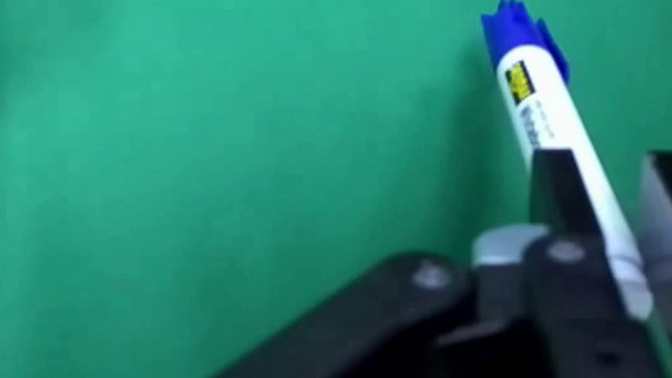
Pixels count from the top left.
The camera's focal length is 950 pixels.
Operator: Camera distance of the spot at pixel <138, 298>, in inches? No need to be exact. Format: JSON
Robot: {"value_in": 9}
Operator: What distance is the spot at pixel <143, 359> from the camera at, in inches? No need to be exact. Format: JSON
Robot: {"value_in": 9}
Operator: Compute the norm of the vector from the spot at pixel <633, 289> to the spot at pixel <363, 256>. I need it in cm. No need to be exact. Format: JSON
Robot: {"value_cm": 12}
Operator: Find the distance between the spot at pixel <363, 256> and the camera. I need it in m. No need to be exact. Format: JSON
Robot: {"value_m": 0.26}
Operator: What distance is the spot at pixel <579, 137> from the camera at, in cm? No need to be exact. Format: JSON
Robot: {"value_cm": 18}
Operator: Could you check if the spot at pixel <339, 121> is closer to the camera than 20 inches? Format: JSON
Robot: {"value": true}
